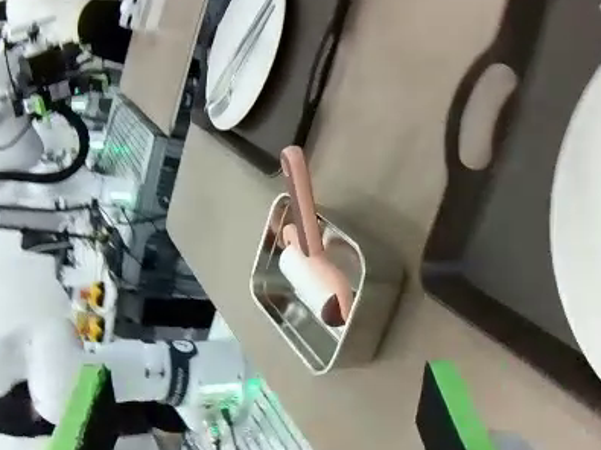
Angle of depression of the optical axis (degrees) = 31
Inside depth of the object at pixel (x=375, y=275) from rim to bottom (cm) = 5.6
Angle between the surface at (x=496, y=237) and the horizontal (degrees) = 2
